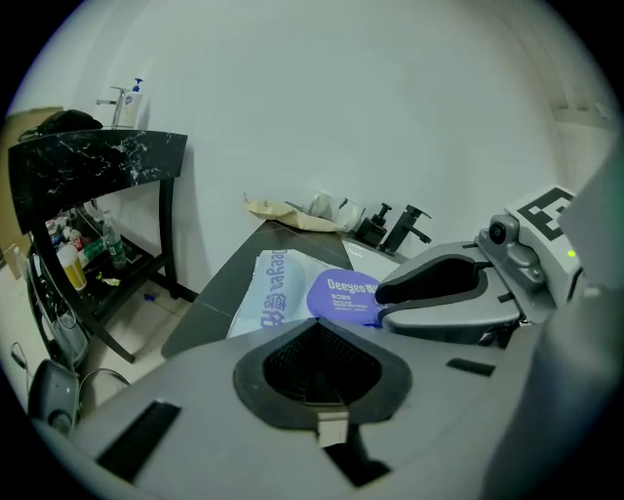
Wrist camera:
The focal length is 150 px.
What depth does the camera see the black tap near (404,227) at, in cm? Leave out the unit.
44.9
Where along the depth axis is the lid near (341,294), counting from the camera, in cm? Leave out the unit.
13.4
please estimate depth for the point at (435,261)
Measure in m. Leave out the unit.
0.113
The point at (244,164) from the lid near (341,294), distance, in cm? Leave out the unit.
48.5
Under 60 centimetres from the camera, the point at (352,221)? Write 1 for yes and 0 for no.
1
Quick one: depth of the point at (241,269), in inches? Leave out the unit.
5.6
